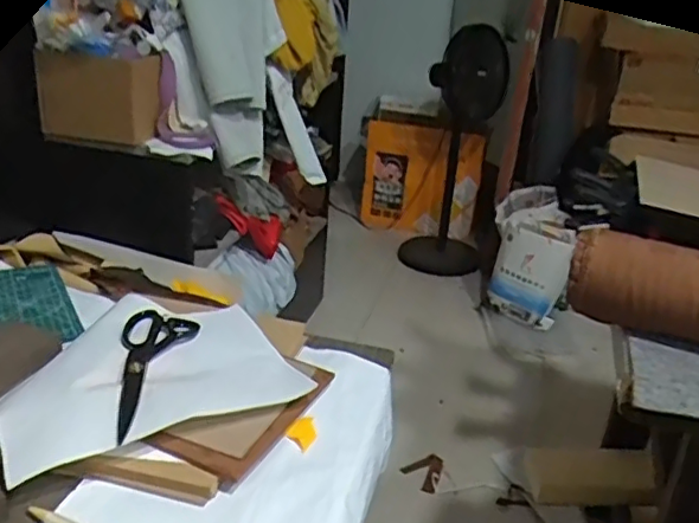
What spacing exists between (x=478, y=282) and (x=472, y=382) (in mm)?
641

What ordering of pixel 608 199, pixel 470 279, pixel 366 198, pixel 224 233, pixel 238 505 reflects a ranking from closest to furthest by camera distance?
pixel 238 505, pixel 608 199, pixel 224 233, pixel 470 279, pixel 366 198

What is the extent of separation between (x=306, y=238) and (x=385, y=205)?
0.94 m

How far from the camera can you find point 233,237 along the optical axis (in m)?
1.53

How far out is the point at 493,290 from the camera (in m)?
2.27

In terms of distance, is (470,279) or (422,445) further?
(470,279)

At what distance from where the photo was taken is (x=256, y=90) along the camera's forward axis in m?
1.35

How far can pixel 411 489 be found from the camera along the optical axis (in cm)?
159.3

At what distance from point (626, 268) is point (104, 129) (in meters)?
0.92

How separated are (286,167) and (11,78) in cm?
69.0

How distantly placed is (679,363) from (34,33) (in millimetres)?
1142

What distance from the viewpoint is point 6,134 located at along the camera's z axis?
126.6 centimetres

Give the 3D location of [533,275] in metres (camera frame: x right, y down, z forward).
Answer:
(0.577, 0.043, 2.115)

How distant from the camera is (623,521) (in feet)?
4.46

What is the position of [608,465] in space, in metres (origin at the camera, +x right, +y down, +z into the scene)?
(0.503, 0.397, 1.312)

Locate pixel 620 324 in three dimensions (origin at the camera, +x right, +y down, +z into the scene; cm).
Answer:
(35.6, 8.3, 88.8)

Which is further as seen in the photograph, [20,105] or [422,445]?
[422,445]

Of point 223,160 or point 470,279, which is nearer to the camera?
point 223,160

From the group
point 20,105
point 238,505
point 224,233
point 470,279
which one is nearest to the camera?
point 238,505

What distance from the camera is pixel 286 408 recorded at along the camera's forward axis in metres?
0.66

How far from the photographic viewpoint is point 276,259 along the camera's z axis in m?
1.66

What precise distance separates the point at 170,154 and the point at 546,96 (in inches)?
78.24

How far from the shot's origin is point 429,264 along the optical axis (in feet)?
9.21
